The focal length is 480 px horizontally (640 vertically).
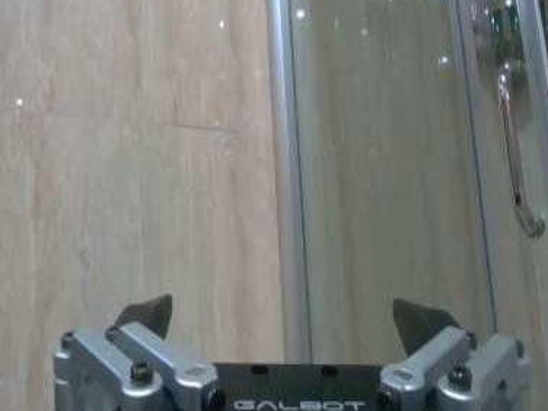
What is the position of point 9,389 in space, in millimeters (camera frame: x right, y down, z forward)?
(-345, 179, 626)

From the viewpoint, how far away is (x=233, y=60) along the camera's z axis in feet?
2.850

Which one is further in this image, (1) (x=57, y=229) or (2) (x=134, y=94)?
(2) (x=134, y=94)

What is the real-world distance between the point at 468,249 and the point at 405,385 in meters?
0.515

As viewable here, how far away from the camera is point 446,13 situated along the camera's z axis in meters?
0.631

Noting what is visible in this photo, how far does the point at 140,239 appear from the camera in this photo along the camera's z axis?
0.739 metres

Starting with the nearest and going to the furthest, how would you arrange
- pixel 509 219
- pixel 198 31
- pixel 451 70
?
pixel 509 219 < pixel 451 70 < pixel 198 31

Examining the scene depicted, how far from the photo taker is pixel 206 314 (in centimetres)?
78.6

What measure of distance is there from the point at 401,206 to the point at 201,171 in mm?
332

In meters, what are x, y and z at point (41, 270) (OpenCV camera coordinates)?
(-0.323, 0.066, 0.660)

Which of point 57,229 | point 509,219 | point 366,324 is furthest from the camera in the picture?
point 366,324

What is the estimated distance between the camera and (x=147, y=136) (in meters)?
0.764

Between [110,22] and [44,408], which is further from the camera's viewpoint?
[110,22]

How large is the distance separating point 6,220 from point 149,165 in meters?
0.214

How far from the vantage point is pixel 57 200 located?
2.231ft

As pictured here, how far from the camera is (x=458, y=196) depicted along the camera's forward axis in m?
0.615

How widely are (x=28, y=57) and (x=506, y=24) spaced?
0.657 metres

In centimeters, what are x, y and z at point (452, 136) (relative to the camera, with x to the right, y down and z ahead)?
(23.3, -7.0, 62.1)

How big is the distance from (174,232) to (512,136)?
496 mm

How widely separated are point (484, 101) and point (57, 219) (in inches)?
23.14

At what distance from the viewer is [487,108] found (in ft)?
1.900

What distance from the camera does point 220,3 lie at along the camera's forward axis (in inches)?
34.09

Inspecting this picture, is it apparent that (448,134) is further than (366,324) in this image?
No
